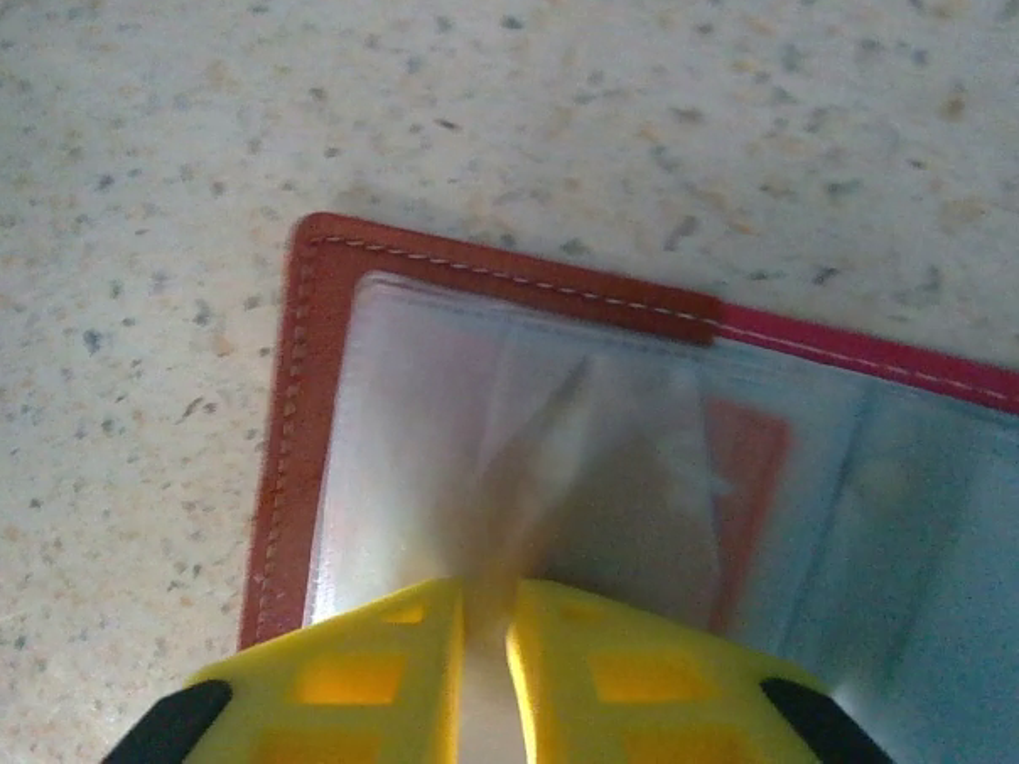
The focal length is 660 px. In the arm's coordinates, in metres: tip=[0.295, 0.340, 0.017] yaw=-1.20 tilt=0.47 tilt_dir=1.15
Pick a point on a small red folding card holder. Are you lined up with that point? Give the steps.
Small red folding card holder: pixel (296, 412)
Going straight down, the gripper lands at: (493, 608)
Error right in the image ~ -0.032 m
Error up in the image ~ 0.026 m
Image right, in the arm's axes = (cos(yaw), sin(yaw)) = (cos(-1.20), sin(-1.20)) = (0.362, -0.932)
Image up, in the arm's axes = (-sin(yaw), cos(yaw)) = (0.932, 0.362)
Move = error right * image right + error up * image up = -0.032 * (0.362, -0.932) + 0.026 * (0.932, 0.362) = (0.013, 0.039) m
Goal = tip + move = (0.295, 0.340) + (0.013, 0.039) = (0.308, 0.379) m
Distance to move = sqrt(0.013**2 + 0.039**2) = 0.041 m
Lined up (within 0.02 m)? 0.041 >= 0.02, so no
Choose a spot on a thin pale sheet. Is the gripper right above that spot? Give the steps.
Thin pale sheet: pixel (486, 714)
Going straight down, the gripper lands at: (493, 608)
Error right in the image ~ -0.001 m
Error up in the image ~ -0.017 m
Image right, in the arm's axes = (cos(yaw), sin(yaw)) = (cos(-1.20), sin(-1.20)) = (0.362, -0.932)
Image up, in the arm's axes = (-sin(yaw), cos(yaw)) = (0.932, 0.362)
Move = error right * image right + error up * image up = -0.001 * (0.362, -0.932) + (-0.017) * (0.932, 0.362) = (-0.016, -0.005) m
Goal = tip + move = (0.295, 0.340) + (-0.016, -0.005) = (0.279, 0.335) m
Distance to move = sqrt((-0.016)**2 + (-0.005)**2) = 0.017 m
Lined up (within 0.02 m)? 0.017 < 0.02, so yes
